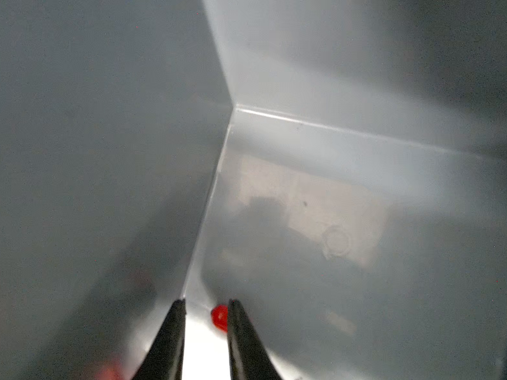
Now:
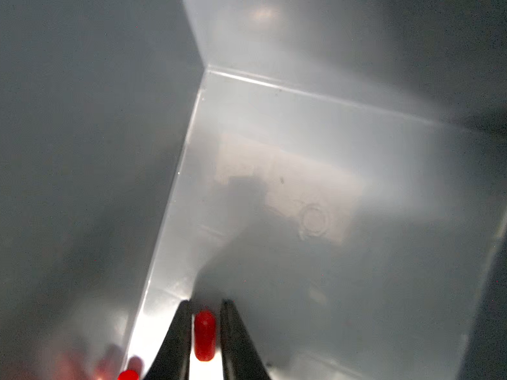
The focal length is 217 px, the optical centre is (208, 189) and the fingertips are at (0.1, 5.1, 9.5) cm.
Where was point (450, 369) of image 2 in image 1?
out of view
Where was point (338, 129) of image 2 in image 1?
[357, 158]
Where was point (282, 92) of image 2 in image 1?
[303, 126]
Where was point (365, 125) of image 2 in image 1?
[384, 154]
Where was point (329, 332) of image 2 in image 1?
[355, 350]
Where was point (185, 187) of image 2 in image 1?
[216, 209]
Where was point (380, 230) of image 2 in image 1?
[405, 250]
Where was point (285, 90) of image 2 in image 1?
[305, 124]
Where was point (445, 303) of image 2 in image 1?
[475, 326]
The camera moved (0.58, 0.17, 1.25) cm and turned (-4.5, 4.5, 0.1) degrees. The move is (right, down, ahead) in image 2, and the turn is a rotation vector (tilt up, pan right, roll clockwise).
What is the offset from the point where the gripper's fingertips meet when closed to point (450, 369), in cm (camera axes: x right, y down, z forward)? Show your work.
In image 1: out of view, so can't triangulate
Estimated depth ~ 8.1 cm
Right of the camera ~ 9.0 cm
Down from the camera ~ 6.3 cm
From the fingertips = (right, down, depth) - fingertips = (9.0, 6.3, 8.1) - (0.1, 5.1, 9.5) = (8.9, 1.2, -1.4) cm
Between the fingers? no
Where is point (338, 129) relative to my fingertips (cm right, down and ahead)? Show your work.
In image 1: (357, 158)
Lens distortion: small, but non-square pixels can throw off triangulation
Estimated depth ~ 8.9 cm
Right of the camera ~ 5.4 cm
Down from the camera ~ -2.3 cm
From the fingertips = (right, down, depth) - fingertips = (5.4, -2.3, 8.9) - (0.1, 5.1, 9.5) = (5.3, -7.4, -0.6) cm
Between the fingers? no
